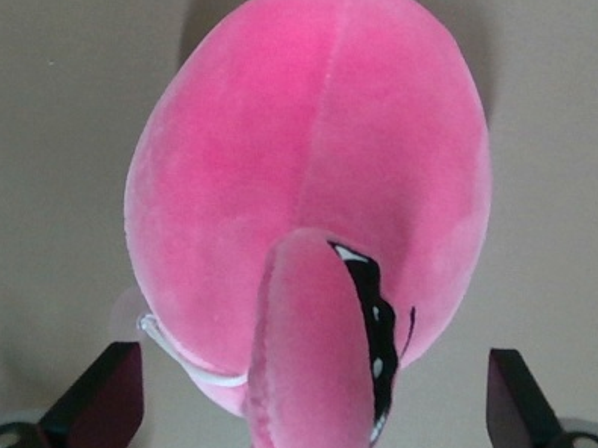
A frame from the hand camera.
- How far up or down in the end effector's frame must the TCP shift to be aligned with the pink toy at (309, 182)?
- Up 0.056 m.
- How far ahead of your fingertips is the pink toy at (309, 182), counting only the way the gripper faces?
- About 0.010 m.
